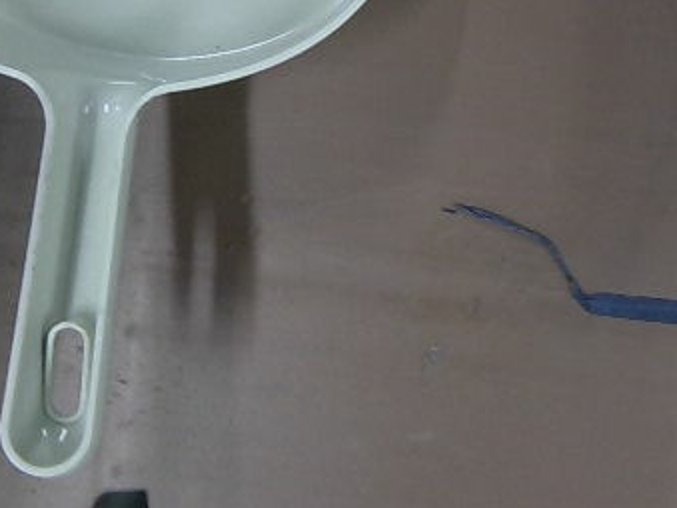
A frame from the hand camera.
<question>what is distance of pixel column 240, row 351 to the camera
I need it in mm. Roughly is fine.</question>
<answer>397</answer>
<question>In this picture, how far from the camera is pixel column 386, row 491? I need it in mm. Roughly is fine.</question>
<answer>404</answer>
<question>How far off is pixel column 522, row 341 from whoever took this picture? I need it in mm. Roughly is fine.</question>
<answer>394</answer>
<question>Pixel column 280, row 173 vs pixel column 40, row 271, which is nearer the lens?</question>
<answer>pixel column 40, row 271</answer>
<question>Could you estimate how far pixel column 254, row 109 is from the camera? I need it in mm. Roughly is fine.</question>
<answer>382</answer>
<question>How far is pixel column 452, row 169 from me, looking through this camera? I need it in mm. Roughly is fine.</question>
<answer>384</answer>
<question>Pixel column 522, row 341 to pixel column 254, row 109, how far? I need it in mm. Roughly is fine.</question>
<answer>148</answer>
